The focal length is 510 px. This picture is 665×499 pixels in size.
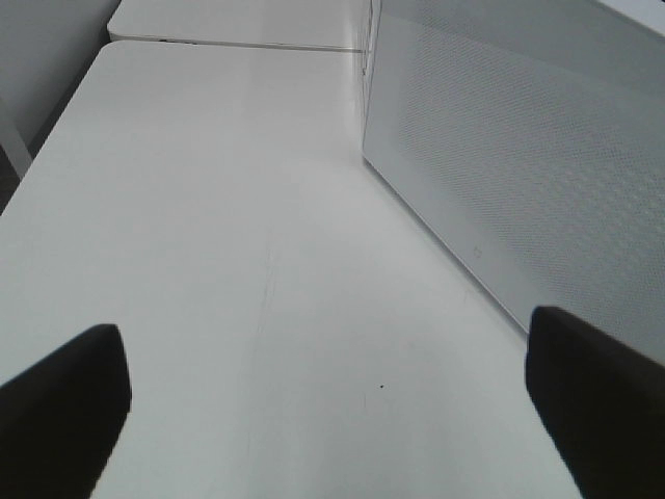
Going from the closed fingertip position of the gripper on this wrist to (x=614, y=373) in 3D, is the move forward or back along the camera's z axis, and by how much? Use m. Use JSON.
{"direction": "back", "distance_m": 0.031}

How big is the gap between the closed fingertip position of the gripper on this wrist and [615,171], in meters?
0.24

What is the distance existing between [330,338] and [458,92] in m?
0.21

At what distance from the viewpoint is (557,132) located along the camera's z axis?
0.32 metres

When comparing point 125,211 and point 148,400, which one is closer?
point 148,400

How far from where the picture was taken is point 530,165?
34.4 cm

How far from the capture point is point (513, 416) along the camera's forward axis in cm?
36.2

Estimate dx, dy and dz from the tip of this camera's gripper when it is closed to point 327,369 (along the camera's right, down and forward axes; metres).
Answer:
(-0.002, 0.074, 0.260)

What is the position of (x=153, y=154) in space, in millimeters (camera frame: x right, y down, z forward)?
(-186, -76, 541)

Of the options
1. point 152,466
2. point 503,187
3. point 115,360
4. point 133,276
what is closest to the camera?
point 115,360

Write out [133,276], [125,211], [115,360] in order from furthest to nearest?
[125,211]
[133,276]
[115,360]

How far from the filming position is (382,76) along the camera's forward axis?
460 millimetres

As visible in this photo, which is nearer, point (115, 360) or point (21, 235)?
point (115, 360)

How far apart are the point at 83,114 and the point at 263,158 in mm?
217

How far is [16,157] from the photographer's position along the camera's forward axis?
1.884 feet

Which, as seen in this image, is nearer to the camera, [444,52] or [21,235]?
[444,52]

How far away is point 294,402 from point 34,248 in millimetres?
268

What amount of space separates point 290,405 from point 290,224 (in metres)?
0.17

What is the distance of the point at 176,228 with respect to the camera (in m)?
0.47

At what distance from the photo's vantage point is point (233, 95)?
619 mm

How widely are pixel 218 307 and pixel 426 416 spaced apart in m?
0.18

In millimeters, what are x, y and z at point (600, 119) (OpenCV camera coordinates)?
(150, -60, 288)

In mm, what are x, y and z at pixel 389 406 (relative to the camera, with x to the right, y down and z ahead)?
(41, 127, 363)

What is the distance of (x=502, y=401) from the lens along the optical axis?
36.9 cm

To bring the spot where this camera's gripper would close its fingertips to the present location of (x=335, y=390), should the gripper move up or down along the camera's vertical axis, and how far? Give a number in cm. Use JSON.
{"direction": "down", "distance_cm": 8.6}

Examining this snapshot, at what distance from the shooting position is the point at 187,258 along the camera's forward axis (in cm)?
44.8

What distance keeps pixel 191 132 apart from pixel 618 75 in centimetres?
42.5
